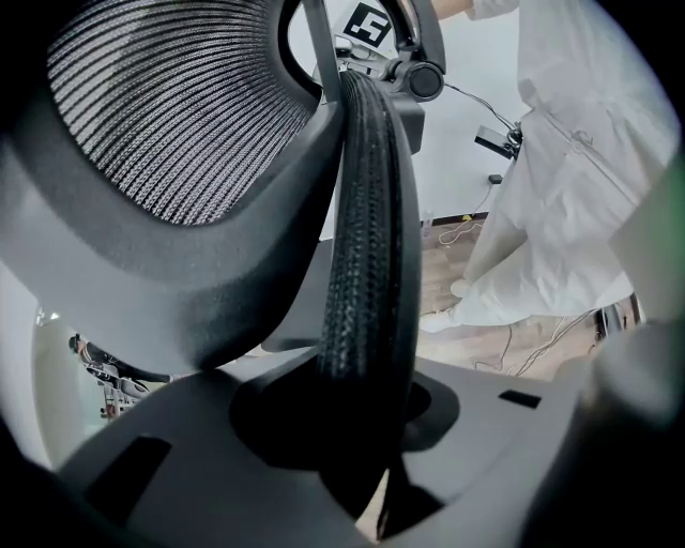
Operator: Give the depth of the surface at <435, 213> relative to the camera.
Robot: about 88.0 cm
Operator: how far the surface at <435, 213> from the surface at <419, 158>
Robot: about 39.1 cm
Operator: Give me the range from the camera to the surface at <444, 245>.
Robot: about 92.0 cm
